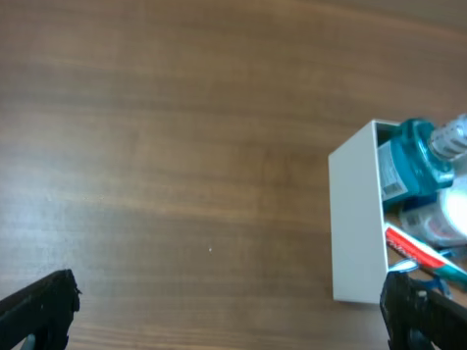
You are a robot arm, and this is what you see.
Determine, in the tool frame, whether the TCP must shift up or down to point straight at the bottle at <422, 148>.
down
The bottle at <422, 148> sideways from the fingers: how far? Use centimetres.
17.9 centimetres right
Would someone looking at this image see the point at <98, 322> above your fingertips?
no
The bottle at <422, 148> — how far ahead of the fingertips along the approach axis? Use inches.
8.1 inches
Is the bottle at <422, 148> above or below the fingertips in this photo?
above
